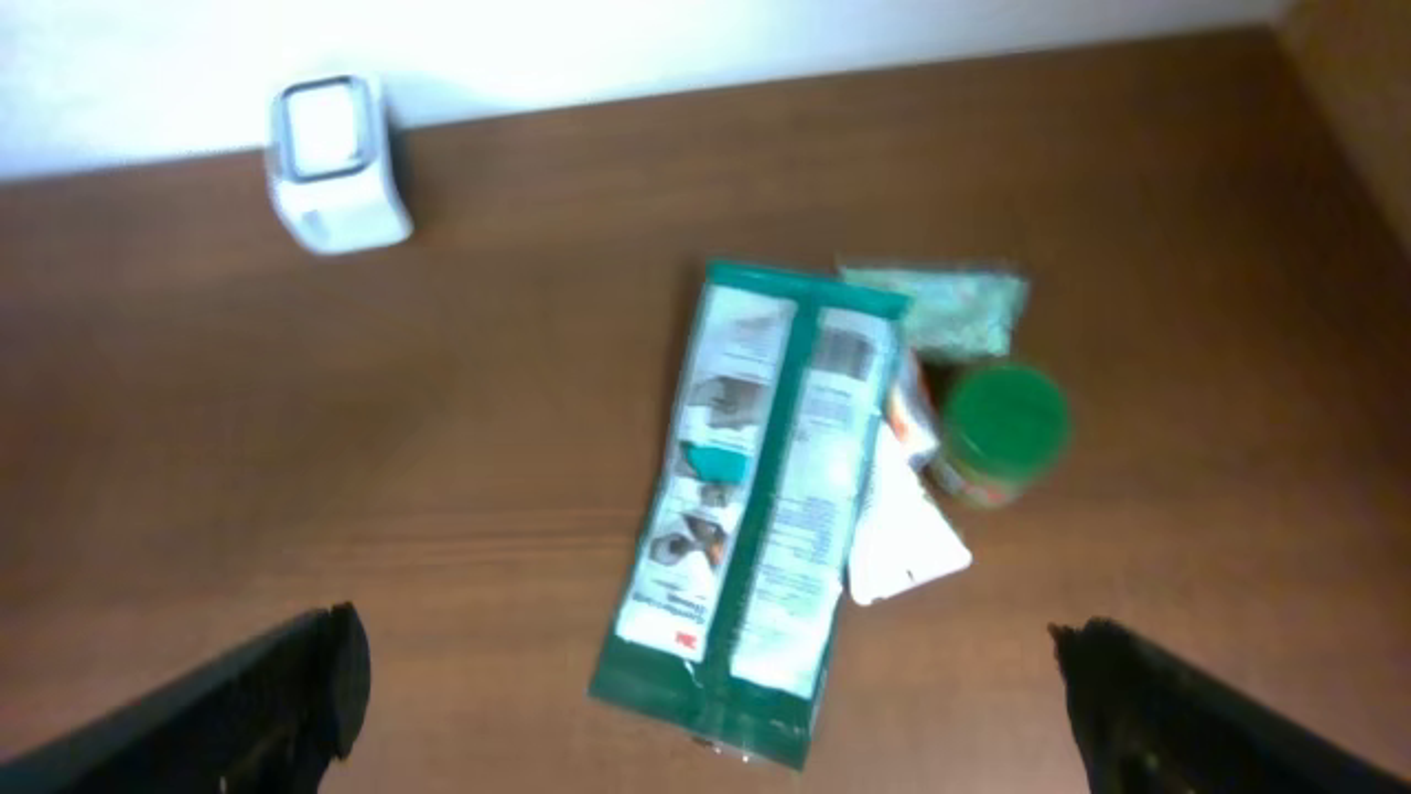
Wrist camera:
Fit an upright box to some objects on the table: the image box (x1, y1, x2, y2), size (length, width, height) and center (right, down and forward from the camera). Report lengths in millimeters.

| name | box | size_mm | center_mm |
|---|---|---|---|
| green-lidded container | [933, 364, 1071, 507] | [71, 66, 85] | [177, 32, 450] |
| green and white package | [589, 262, 908, 768] | [289, 134, 68] | [31, 61, 458] |

